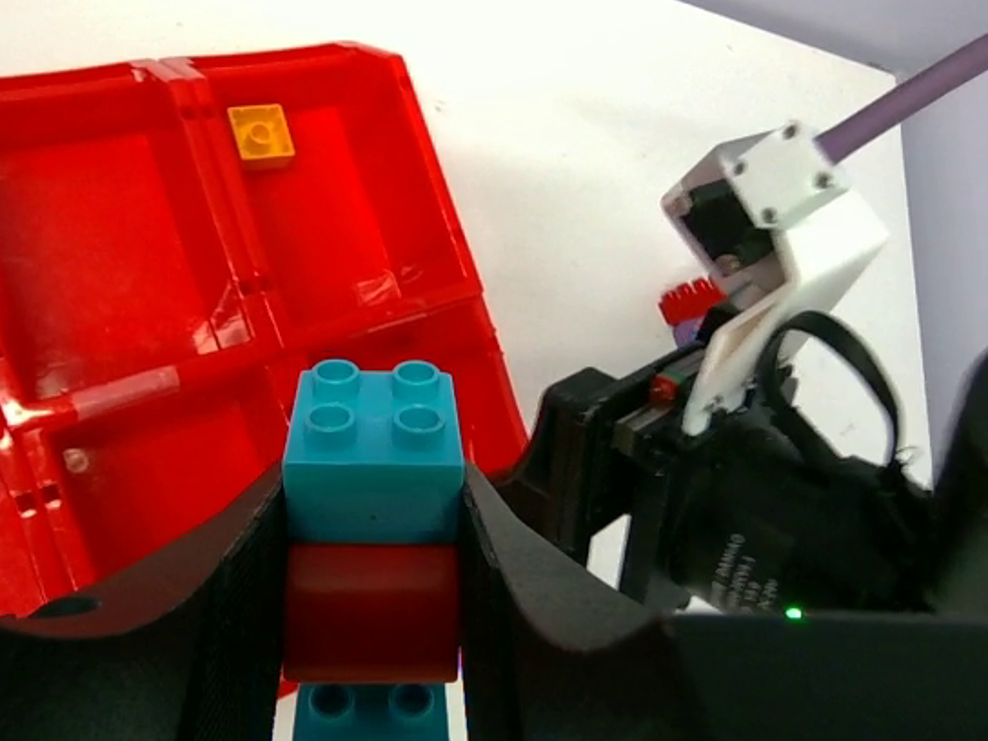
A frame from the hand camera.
### width of the teal studded plastic brick at pixel x=373, y=464?
It measures about 3.1 centimeters.

### I'm trying to tell which is farther from the camera, the teal studded plastic brick at pixel x=373, y=464 or the bright red plastic compartment tray at pixel x=118, y=295.
The bright red plastic compartment tray lies farther out.

### What's the length of the vector from the bright red plastic compartment tray at pixel x=118, y=295 to the teal studded plastic brick at pixel x=373, y=464?
approx 30.8 centimeters

